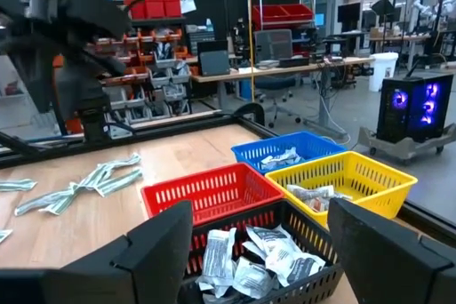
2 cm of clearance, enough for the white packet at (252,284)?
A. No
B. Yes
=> A
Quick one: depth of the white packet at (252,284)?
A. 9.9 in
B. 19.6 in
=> A
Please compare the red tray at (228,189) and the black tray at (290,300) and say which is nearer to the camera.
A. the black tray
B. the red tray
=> A
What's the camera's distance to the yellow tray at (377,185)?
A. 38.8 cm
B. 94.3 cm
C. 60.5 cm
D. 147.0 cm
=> A
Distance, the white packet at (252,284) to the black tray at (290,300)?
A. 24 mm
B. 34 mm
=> B
